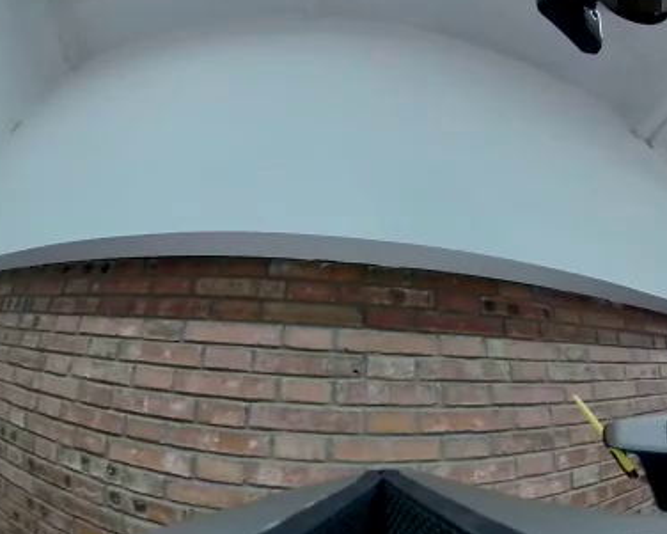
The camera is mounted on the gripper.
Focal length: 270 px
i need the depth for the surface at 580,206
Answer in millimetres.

~621 millimetres

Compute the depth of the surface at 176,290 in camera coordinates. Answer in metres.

~0.642 metres

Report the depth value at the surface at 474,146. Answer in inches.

~27.9 inches

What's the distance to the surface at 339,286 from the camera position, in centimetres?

~63.6 centimetres

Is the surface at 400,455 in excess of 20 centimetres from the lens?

yes

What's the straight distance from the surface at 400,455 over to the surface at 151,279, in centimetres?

~74.1 centimetres

